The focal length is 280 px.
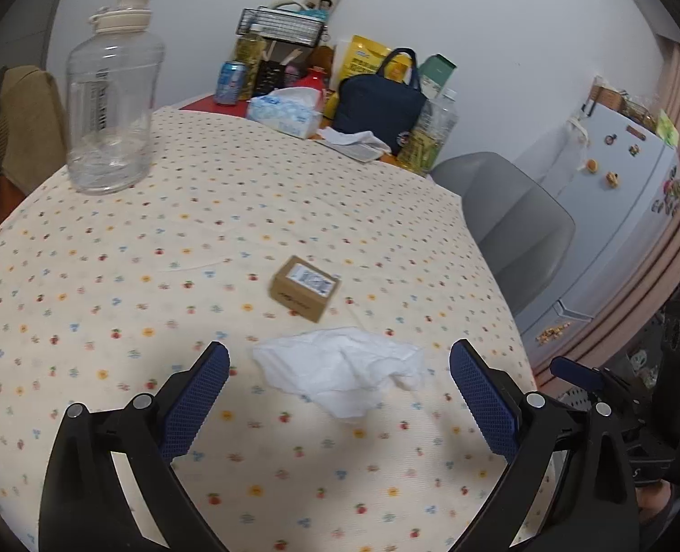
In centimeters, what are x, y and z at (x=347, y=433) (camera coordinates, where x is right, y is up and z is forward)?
(0.5, -10.7, 16.6)

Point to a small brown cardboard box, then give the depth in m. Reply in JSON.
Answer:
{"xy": [305, 287], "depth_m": 0.208}

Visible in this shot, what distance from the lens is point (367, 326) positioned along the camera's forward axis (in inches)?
9.48

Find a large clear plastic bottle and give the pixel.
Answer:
[110, 121]

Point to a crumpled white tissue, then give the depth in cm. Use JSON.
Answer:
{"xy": [345, 376], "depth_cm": 19.6}

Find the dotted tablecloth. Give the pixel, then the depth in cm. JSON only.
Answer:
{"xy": [248, 212], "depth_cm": 28.8}

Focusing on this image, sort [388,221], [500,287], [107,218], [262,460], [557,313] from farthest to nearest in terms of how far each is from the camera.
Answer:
[557,313], [500,287], [388,221], [107,218], [262,460]

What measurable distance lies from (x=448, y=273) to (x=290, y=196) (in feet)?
0.761

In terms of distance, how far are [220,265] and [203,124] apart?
0.371 m

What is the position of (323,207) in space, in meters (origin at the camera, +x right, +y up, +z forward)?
(-0.021, 0.089, 0.351)

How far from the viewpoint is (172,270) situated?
201mm

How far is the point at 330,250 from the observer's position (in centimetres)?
29.3

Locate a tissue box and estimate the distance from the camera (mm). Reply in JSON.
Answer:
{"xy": [286, 112], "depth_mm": 465}

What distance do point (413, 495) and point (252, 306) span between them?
0.618ft

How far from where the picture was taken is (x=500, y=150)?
965mm

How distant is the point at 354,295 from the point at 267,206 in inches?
5.76

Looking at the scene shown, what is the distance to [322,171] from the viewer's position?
1.413 feet

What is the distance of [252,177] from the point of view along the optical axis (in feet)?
1.126

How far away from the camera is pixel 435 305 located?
11.67 inches

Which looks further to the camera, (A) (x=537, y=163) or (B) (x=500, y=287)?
(A) (x=537, y=163)

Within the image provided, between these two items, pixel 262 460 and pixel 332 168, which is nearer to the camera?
pixel 262 460

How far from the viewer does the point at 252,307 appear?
0.690 feet
